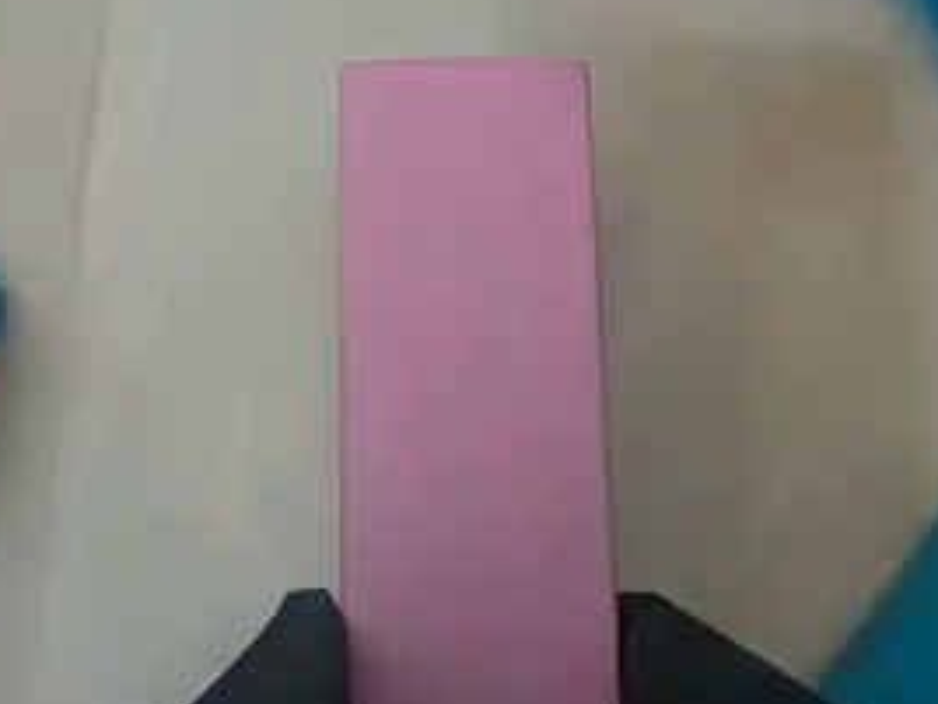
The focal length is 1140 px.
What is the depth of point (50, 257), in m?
0.128
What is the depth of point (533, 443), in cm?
10.1
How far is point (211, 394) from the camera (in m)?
0.125
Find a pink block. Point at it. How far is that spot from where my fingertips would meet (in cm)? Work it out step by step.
Where the fingertips would meet: pixel (457, 672), depth ≈ 11.0 cm
Pink block: pixel (477, 572), depth ≈ 9.9 cm
Ahead = object depth - fingertip depth = 9.9 - 11.0 = -1.1 cm
Right of the fingertips ≈ 0.1 cm
Down from the fingertips ≈ -1.1 cm
Total distance = sqrt(ahead^2 + right^2 + down^2) = sqrt((-1.1)^2 + 0.1^2 + (-1.1)^2) = 1.6 cm
